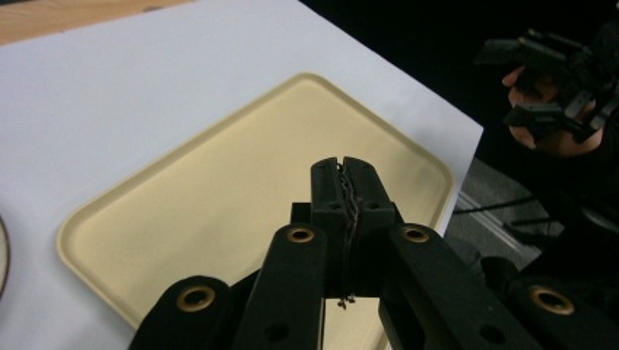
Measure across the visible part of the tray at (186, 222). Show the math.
Real size ≈ 40.7 cm
Edge pixels: (58, 254), (406, 137)
Size in the image = √((406 - 58)² + (254 - 137)²) = 367 px
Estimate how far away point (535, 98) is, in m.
0.358
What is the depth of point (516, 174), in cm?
136.2
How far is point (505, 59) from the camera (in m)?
0.334
